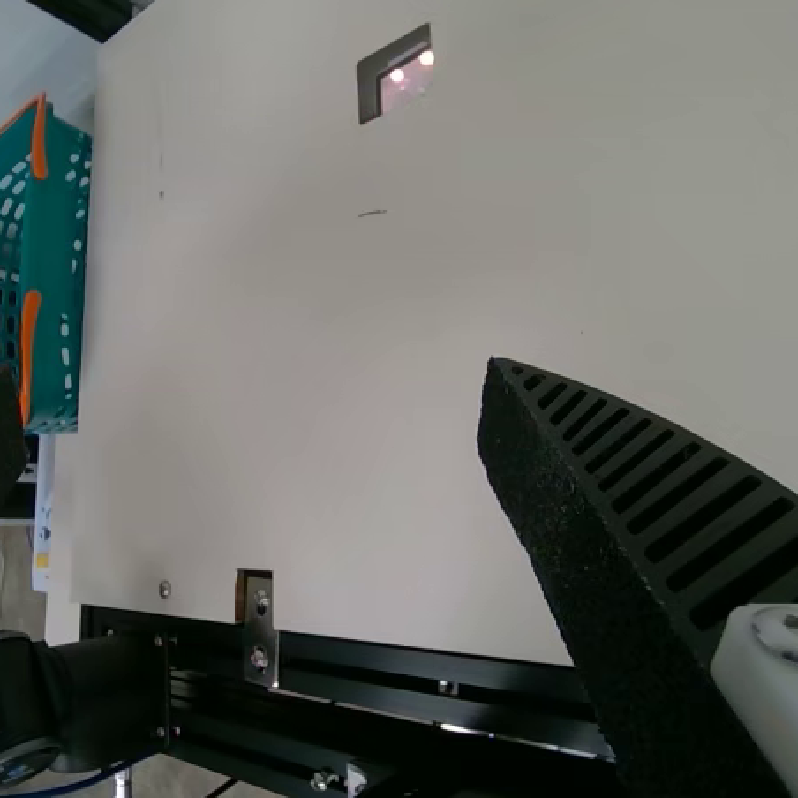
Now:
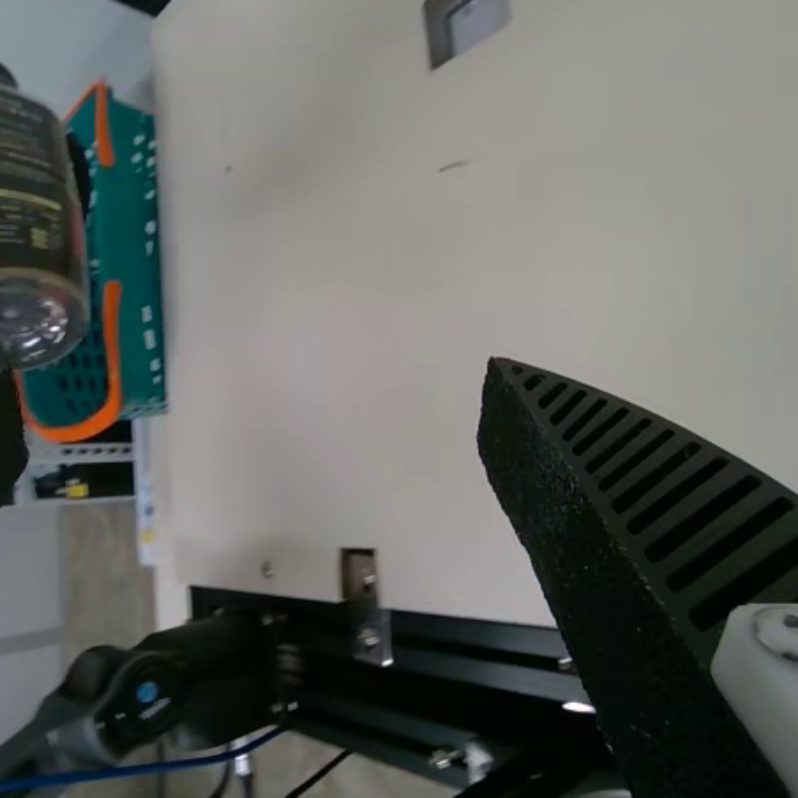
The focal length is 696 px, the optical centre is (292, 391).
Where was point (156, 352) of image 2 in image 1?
[71, 368]
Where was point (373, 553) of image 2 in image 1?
[271, 575]
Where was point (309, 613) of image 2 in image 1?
[199, 637]
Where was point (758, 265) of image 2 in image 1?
[627, 324]
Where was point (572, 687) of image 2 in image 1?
[451, 709]
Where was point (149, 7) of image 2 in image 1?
[97, 34]
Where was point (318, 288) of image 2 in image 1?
[238, 316]
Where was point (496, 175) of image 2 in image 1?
[411, 225]
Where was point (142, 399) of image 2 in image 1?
[51, 415]
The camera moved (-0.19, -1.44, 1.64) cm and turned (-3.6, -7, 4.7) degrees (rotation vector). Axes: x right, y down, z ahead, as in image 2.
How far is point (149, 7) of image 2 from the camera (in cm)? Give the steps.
Match in image 1: (97, 34)
Lens distortion: small
Without the rotation = (97, 34) rotated by (3.6, 7, -4.7) degrees = (151, 2)
Parallax in y = 2 - 7 = -5 px, too small to triangulate
Depth by eye ≈ 74.4 cm
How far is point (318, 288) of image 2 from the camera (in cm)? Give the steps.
Match in image 1: (238, 316)
Lens distortion: small
Without the rotation = (238, 316) rotated by (3.6, 7, -4.7) degrees = (315, 273)
Parallax in y = 273 - 288 = -15 px
Pixels from centre = 273 - 391 = -118 px
Depth = (focal length · move down - pixels from centre · move ahead) / parallax = (696 · (-1.44) - (-118) · 1.64) / (-15) = (-1002.24 - (-193.52)) / (-15) = -808.72 / (-15) = 53.9 cm
